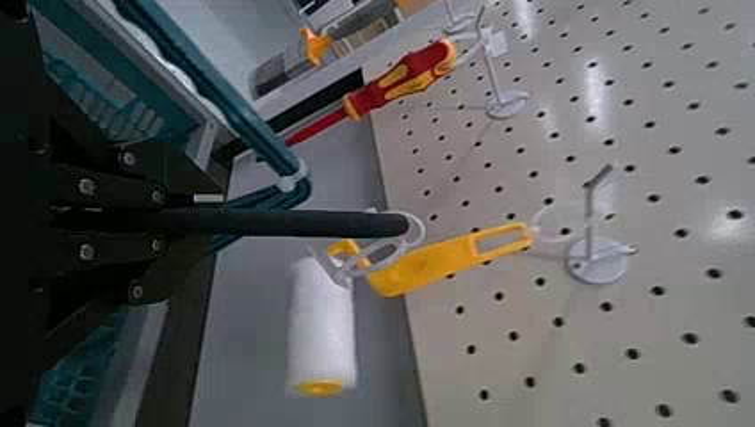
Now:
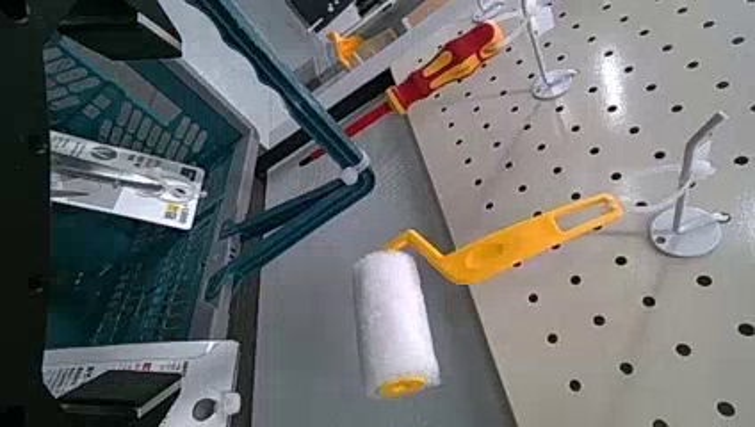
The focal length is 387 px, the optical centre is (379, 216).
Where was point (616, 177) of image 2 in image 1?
[549, 201]
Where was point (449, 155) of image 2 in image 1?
[404, 163]
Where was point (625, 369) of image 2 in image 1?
[529, 383]
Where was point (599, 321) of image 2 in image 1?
[513, 336]
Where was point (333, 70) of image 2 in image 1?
[302, 67]
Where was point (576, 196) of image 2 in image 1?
[511, 216]
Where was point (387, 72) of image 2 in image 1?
[357, 72]
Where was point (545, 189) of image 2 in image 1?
[486, 206]
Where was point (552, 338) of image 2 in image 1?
[471, 349]
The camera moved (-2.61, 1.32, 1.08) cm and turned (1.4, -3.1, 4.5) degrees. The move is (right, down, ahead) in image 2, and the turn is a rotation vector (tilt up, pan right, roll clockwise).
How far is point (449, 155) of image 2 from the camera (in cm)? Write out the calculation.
In image 1: (404, 163)
Lens distortion: small
Corrected for the turn = (404, 163) rotated by (-1.4, 3.1, -4.5) degrees = (421, 170)
Disparity in x = 421 - 449 = -28 px
Pixels from centre = 421 - 379 = 42 px
Depth = (focal length × move right - pixels from centre × move ahead) / disparity = (387 × (-2.61) - 42 × 1.08) / (-28) = (-1010.07 - 45.36) / (-28) = -1055.43 / (-28) = 37.7 cm
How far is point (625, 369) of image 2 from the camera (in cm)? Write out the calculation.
In image 1: (529, 383)
Lens distortion: small
Corrected for the turn = (529, 383) rotated by (-1.4, 3.1, -4.5) degrees = (569, 385)
Disparity in x = 569 - 625 = -56 px
Pixels from centre = 569 - 379 = 190 px
Depth = (focal length × move right - pixels from centre × move ahead) / disparity = (387 × (-2.61) - 190 × 1.08) / (-56) = (-1010.07 - 205.2) / (-56) = -1215.27 / (-56) = 21.7 cm
